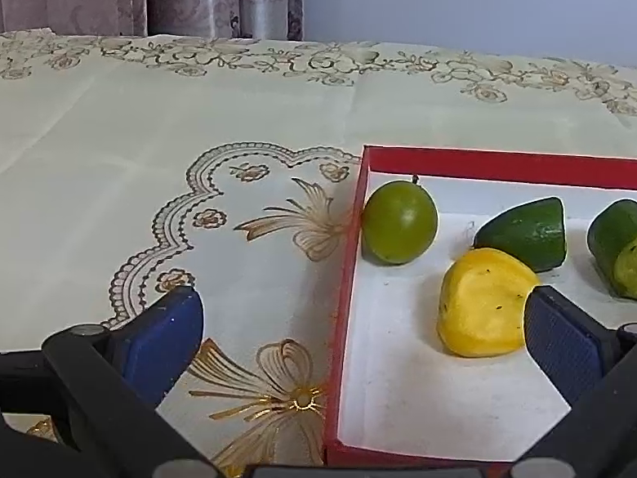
How wide does the round green fruit measure? A rough figure will do. Answer: ~3 centimeters
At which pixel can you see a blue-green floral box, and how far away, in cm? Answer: The camera can't see the blue-green floral box from here.
Locate the red-rimmed white tray and estimate the distance from the camera (cm). Answer: 533,167, 31 centimeters
